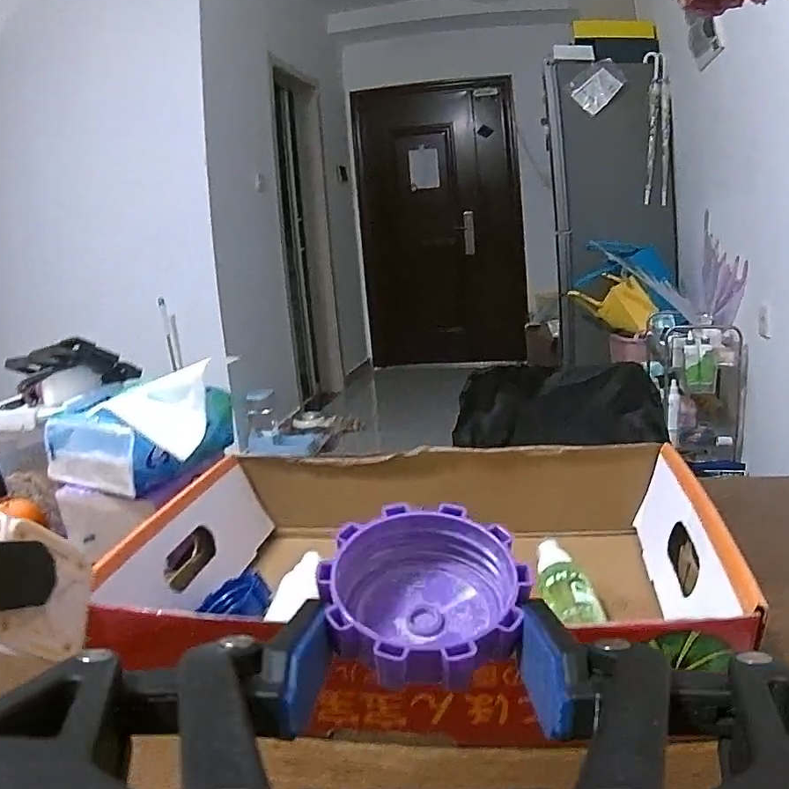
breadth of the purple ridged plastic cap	0.045 metres
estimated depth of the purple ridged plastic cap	0.152 metres
